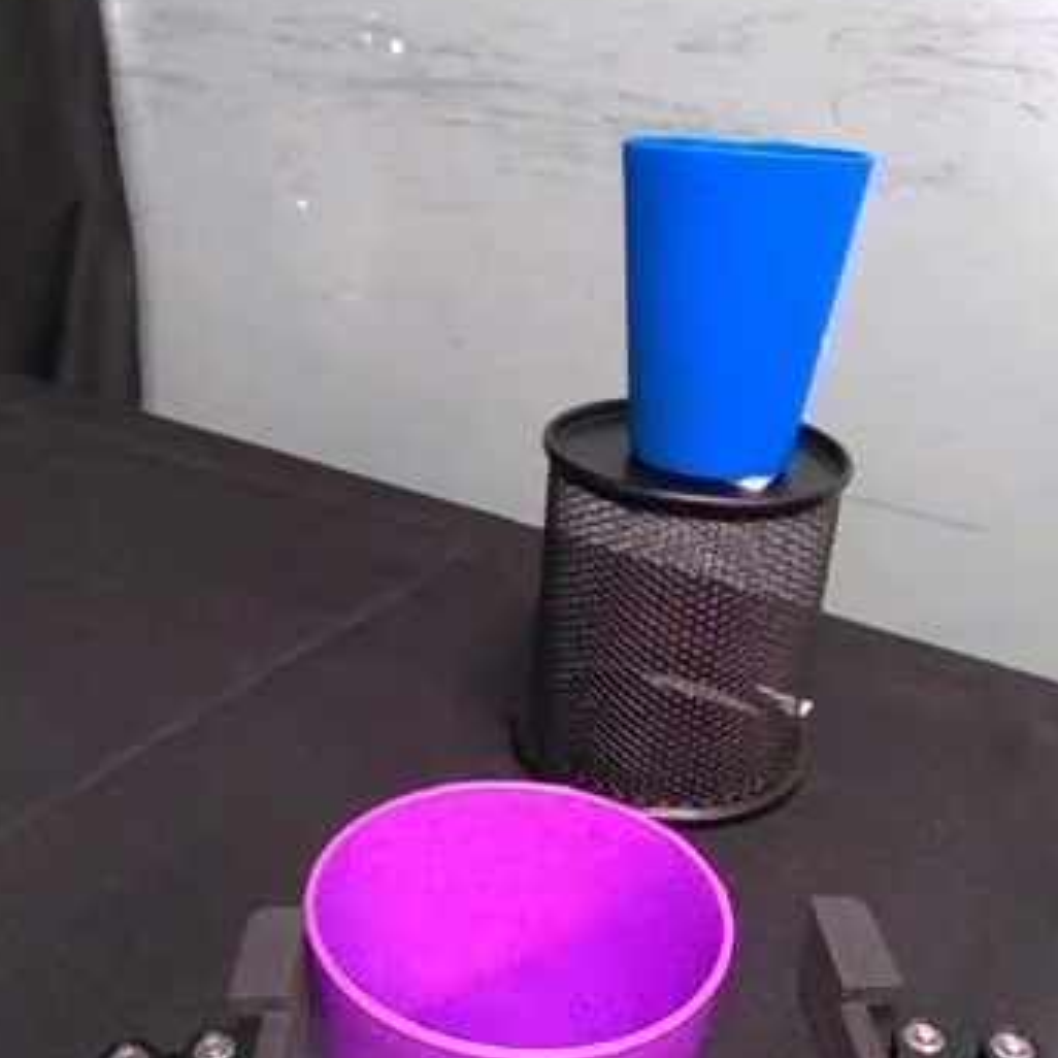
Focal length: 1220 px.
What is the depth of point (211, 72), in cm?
93.5
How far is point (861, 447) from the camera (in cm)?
72.9
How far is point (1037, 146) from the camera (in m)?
0.622
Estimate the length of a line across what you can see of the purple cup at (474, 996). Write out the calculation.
True span ≈ 5.2 cm
Endpoints: (319, 1017), (727, 962)
Apparent span = sqrt((727 - 319)^2 + (1017 - 962)^2) = 412 px
